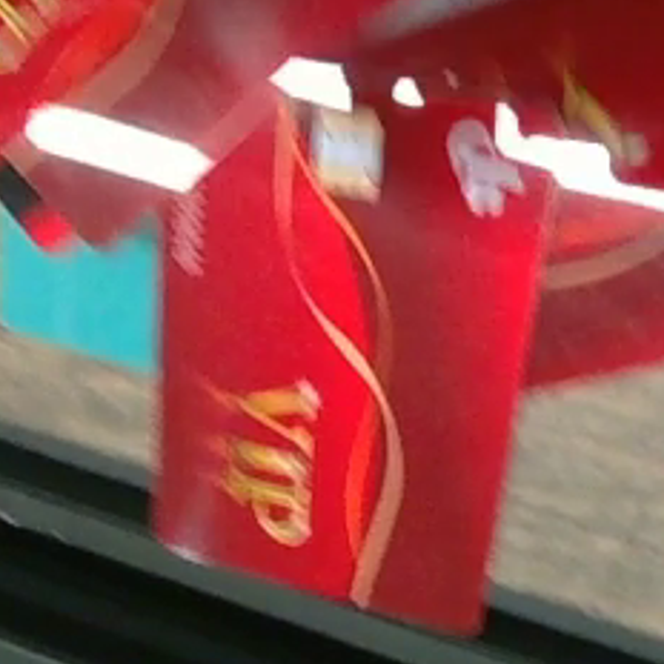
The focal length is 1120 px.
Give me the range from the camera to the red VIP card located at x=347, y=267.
Around 15.2 cm.
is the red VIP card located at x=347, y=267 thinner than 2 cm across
No.
